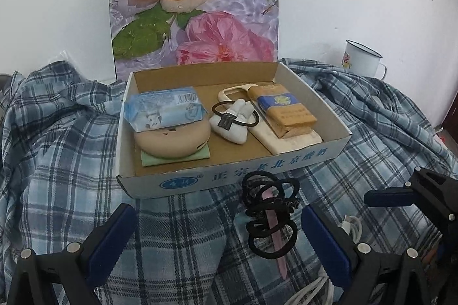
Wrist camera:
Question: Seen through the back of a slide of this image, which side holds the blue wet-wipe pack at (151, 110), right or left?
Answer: right

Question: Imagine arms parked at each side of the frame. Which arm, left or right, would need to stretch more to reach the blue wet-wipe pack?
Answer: right

